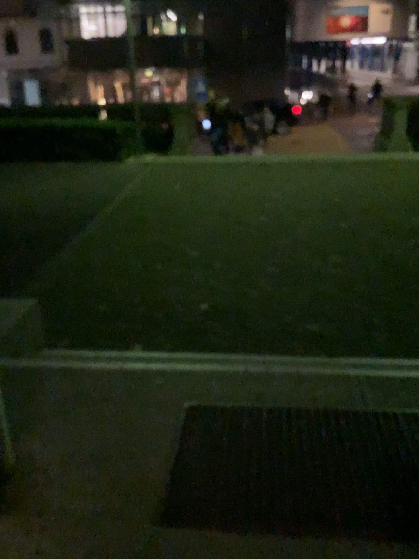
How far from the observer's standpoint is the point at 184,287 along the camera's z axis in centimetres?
493

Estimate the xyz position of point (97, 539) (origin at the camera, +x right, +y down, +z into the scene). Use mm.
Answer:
(-362, 834, 1853)

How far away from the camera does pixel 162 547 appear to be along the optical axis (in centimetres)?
181

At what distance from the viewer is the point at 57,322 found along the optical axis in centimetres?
433

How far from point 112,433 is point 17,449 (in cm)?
38

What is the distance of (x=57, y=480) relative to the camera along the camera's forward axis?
84.0 inches

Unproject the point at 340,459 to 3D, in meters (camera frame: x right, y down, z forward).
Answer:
(0.49, 0.68, 2.17)

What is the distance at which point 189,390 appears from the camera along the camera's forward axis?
270 centimetres

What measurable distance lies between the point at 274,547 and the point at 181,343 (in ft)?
7.44

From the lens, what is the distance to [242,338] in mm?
4073

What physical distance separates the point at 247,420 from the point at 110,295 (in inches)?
102

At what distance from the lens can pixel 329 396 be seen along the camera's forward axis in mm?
2597

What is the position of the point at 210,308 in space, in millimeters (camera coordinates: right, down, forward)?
(9, 232, 4530)

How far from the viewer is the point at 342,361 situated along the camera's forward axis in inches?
115

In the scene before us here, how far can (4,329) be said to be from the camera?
3.39 metres

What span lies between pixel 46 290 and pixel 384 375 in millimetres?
3131
